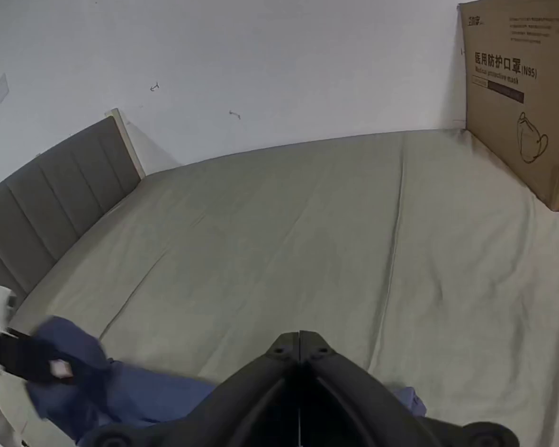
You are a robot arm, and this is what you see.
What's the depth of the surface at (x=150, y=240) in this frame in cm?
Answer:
67.9 centimeters
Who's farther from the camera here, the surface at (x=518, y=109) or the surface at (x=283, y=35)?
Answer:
The surface at (x=283, y=35)
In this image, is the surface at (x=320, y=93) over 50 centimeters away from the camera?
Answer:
Yes
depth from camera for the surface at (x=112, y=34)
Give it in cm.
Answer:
87.5 centimeters
